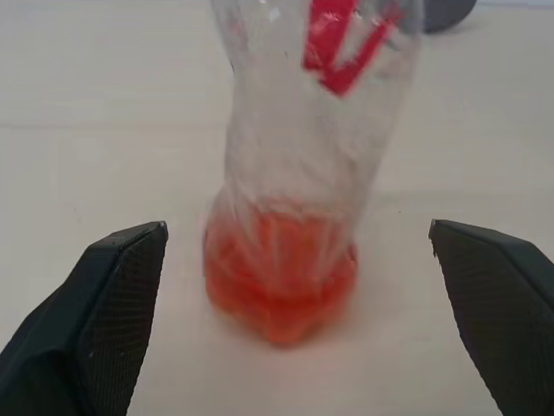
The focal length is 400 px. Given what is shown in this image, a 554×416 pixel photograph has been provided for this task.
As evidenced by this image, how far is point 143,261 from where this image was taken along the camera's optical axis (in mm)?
85

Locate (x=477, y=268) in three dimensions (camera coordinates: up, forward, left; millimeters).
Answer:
(-13, 83, -42)

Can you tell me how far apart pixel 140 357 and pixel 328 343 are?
8.2cm

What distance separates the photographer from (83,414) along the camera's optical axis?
61 mm

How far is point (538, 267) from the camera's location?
2.79 inches

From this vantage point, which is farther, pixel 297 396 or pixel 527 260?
pixel 297 396

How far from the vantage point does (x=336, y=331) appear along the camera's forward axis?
0.491ft

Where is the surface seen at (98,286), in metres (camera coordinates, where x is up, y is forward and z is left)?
(-0.013, 0.066, 0.030)

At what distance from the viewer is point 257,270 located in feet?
0.452

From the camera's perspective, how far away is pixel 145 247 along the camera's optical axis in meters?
0.086

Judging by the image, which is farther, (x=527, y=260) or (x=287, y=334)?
(x=287, y=334)

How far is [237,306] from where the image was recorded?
14.4 cm

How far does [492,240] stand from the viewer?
7.9cm

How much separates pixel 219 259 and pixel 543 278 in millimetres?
104

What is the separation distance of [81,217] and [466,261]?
178mm

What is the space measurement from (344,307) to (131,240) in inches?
3.92

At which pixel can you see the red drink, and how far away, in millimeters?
[281,278], 136 millimeters
